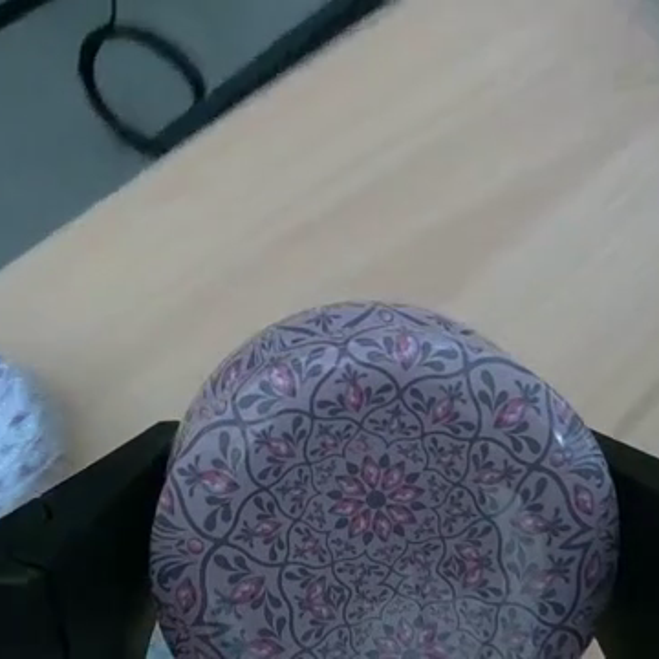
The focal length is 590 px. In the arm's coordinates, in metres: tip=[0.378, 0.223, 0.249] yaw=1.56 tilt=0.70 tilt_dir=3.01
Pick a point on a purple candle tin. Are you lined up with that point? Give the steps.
Purple candle tin: at (387, 486)
Spot straight below the gripper: (350, 439)
Gap right in the image ~ -0.003 m
Gap up in the image ~ -0.012 m
Image right, in the arm's axes = (cos(yaw), sin(yaw)) = (cos(1.56), sin(1.56)) = (0.011, 1.000)
Image up, in the arm's axes = (-sin(yaw), cos(yaw)) = (-1.000, 0.011)
Move = gap right * image right + gap up * image up = -0.003 * (0.011, 1.000) + (-0.012) * (-1.000, 0.011) = (0.012, -0.003) m
New position = tip + move = (0.378, 0.223) + (0.012, -0.003) = (0.390, 0.220) m
Length of the move = sqrt(0.012**2 + (-0.003)**2) = 0.012 m
Lined up (within 0.02 m)? 0.012 < 0.02, so yes
